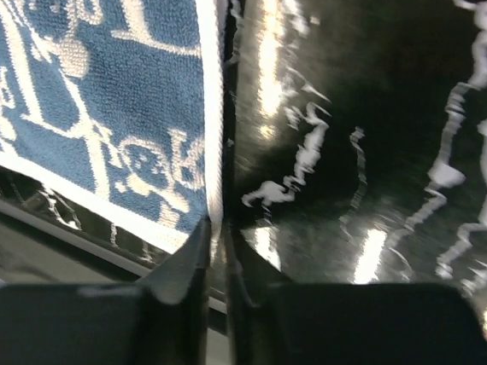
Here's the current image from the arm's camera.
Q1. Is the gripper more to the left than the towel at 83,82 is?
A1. No

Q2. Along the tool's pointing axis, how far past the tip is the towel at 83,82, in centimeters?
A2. Around 3.8 centimeters

